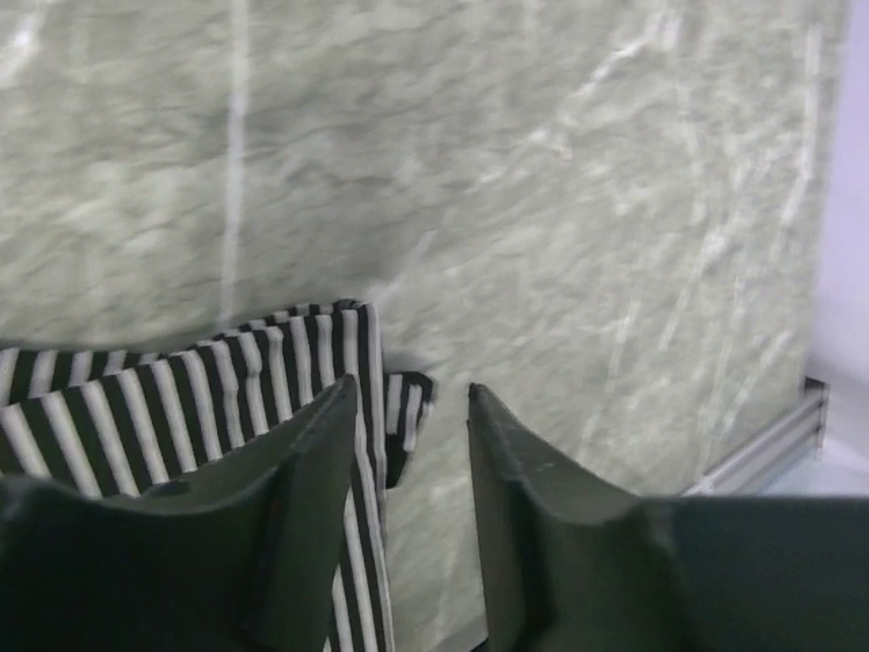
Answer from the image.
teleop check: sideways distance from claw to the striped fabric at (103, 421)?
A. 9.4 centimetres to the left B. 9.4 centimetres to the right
A. 9.4 centimetres to the left
